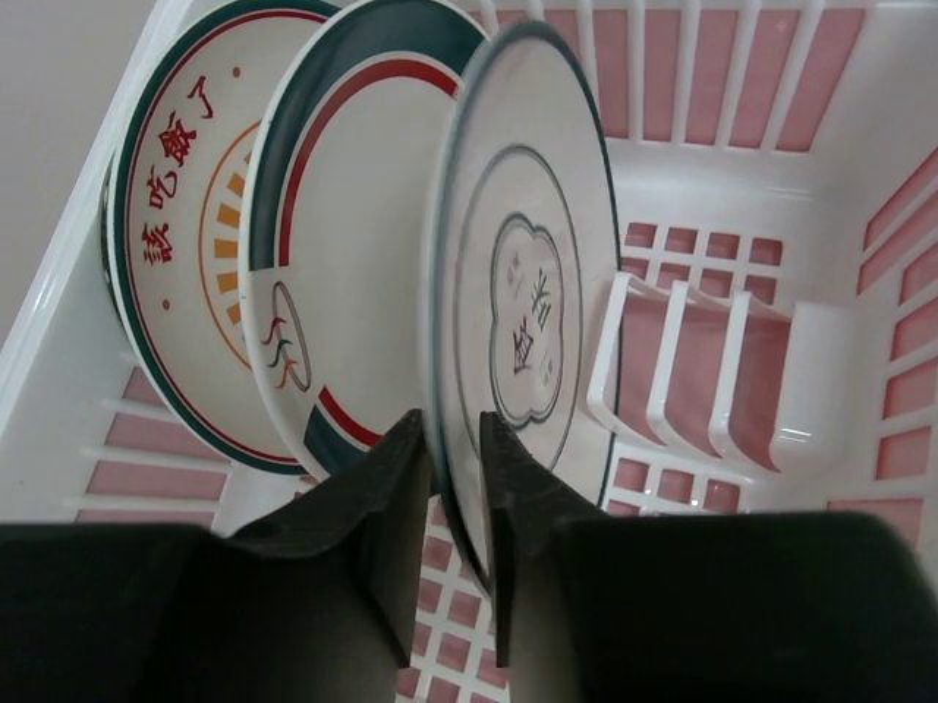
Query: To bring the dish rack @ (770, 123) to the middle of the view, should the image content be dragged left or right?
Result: Left.
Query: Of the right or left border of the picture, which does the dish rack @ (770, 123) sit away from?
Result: Left.
